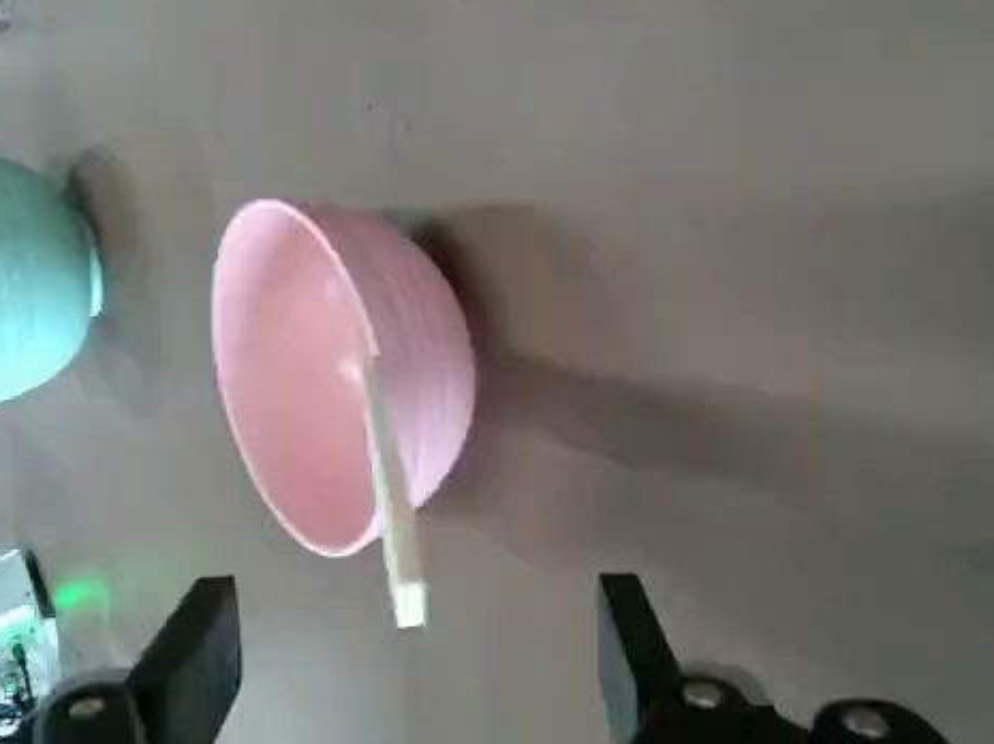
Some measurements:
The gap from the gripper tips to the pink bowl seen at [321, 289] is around 0.178 meters.
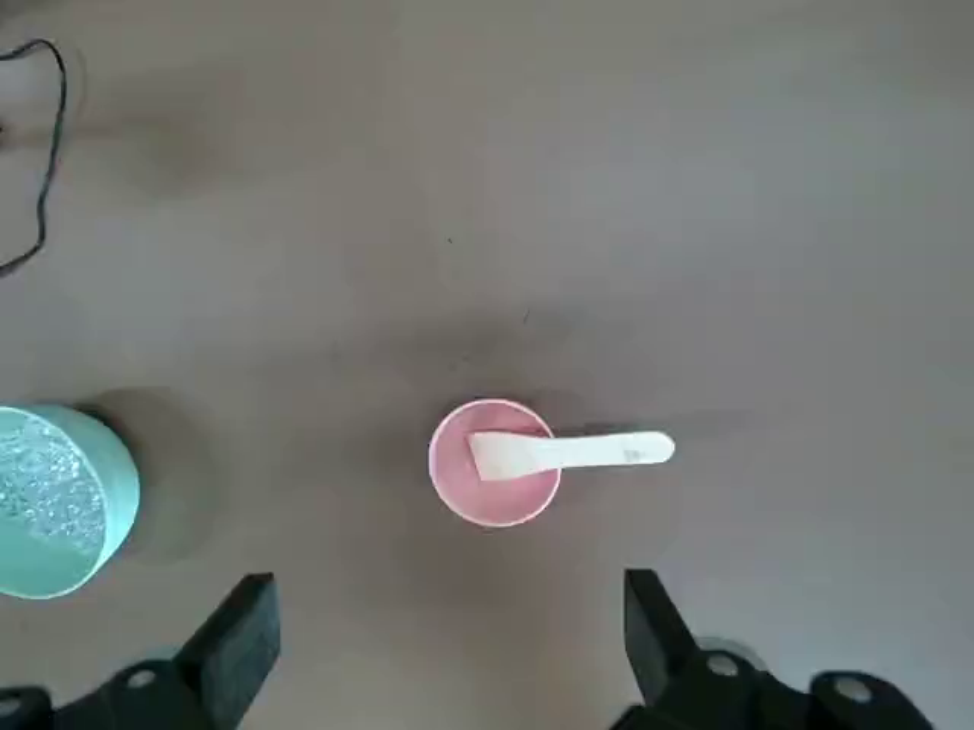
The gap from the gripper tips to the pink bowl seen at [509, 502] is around 0.406 meters.
